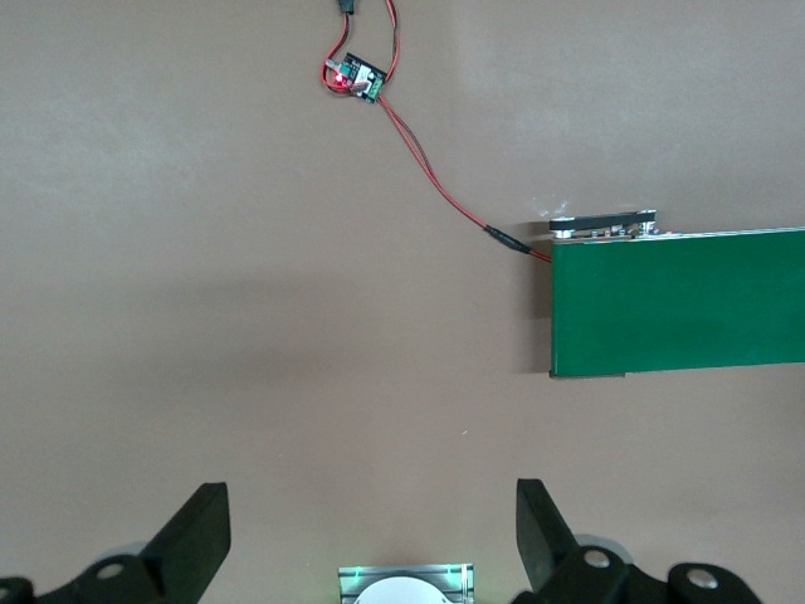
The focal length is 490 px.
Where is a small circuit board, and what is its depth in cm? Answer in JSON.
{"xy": [361, 76], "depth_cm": 52.6}
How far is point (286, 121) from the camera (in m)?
0.548
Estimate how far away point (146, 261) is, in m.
0.593
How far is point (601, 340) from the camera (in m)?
0.531
